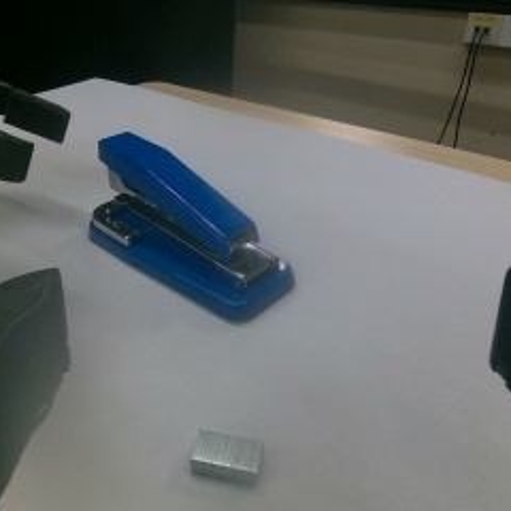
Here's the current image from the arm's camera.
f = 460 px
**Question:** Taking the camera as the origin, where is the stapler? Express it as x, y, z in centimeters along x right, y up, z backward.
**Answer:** (-2.6, 1.6, -24.1)

